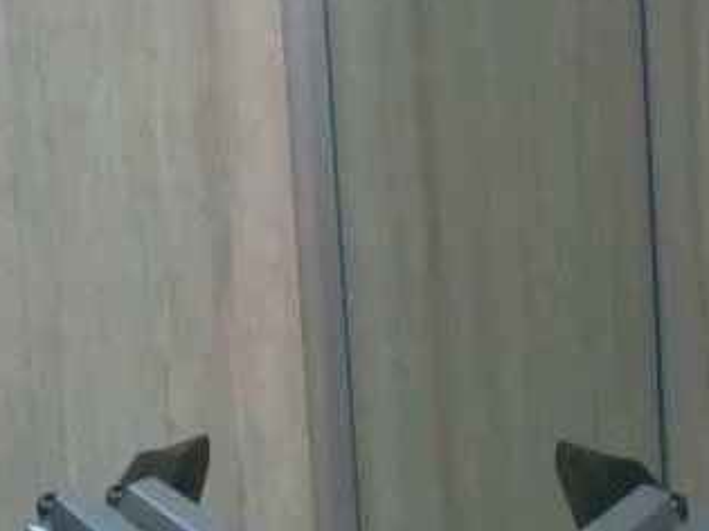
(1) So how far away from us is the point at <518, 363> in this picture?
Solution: That's 20.7 in.
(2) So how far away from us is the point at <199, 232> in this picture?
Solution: That's 27.9 in.
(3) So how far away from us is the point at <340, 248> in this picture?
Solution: That's 29.4 in.
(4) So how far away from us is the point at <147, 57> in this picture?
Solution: That's 26.6 in.
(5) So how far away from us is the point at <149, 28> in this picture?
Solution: That's 26.6 in.
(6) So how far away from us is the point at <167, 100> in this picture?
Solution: That's 27.1 in.
